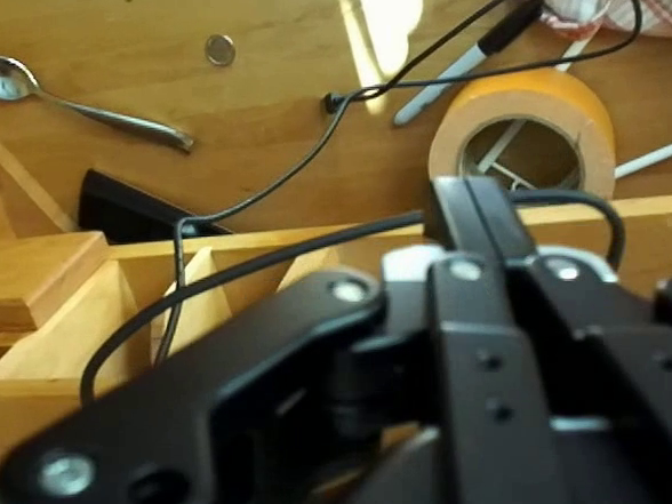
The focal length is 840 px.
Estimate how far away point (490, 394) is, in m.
0.09
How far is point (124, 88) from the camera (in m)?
0.67
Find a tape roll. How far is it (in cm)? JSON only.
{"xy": [527, 145], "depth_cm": 58.7}
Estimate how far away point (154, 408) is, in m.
0.10
